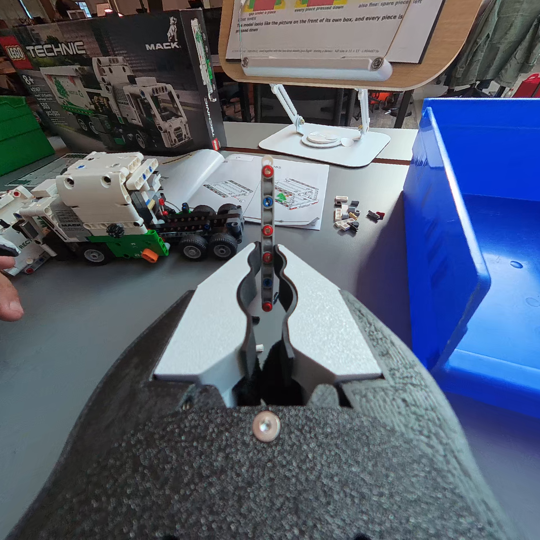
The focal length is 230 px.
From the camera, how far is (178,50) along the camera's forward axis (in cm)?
32.9

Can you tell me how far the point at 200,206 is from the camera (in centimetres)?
27.2

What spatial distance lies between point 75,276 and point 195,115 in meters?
0.319

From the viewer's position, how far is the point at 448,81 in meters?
2.635

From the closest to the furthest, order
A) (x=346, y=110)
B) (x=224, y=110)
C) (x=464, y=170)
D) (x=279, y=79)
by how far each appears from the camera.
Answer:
(x=464, y=170), (x=279, y=79), (x=346, y=110), (x=224, y=110)

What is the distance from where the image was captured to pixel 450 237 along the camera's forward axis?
12.5 centimetres

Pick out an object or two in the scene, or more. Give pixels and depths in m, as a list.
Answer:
- open instruction booklet (239,175): 0.367 m
- partly built truck (122,216): 0.206 m
- blue bin (467,233): 0.106 m
- worktop (87,321): 0.209 m

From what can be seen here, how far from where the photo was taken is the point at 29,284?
24.5cm

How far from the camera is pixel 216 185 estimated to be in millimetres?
350

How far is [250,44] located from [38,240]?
0.386 meters

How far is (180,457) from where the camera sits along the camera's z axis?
4.5 centimetres

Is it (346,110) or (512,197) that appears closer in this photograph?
(512,197)

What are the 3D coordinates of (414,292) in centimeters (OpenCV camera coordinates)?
(12.1, 1.9, 18.9)

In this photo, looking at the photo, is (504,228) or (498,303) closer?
(498,303)

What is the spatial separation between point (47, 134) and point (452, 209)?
0.882m

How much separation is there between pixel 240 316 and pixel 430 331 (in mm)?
125

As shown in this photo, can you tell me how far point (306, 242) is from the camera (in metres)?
0.262

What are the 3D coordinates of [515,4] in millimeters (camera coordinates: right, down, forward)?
(2167, -2351, 2003)
